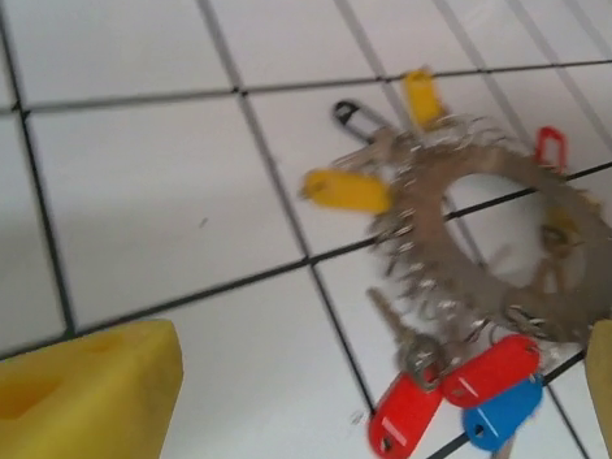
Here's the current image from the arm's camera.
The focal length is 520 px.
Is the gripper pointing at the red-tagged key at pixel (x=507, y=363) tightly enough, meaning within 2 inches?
no

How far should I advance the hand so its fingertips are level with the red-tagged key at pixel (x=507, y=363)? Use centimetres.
Something like 9.5 centimetres.

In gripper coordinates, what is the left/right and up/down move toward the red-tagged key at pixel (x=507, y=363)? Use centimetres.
It's 5.6 centimetres to the right and 11.1 centimetres down in the gripper's frame.

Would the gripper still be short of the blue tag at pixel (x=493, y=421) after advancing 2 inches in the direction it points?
yes

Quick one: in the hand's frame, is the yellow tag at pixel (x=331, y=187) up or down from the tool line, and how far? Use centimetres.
For the arm to point straight at the yellow tag at pixel (x=331, y=187), its up/down shift in the gripper's own frame is 6.1 centimetres down.

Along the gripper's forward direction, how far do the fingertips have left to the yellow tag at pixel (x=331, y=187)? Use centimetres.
Approx. 16.4 centimetres.

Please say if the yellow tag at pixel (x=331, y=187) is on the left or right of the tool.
That's left.

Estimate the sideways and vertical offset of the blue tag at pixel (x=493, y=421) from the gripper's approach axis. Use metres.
The in-plane displacement from the gripper axis to the blue tag at pixel (x=493, y=421) amounts to 0.052 metres to the right and 0.141 metres down.

